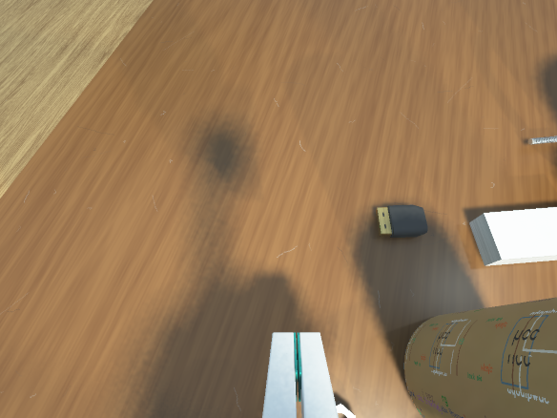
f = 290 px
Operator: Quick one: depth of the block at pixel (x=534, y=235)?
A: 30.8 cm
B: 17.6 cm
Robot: B
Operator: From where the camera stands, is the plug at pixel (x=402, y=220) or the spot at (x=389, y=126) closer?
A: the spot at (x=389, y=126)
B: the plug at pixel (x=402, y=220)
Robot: B
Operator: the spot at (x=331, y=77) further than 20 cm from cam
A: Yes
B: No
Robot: A
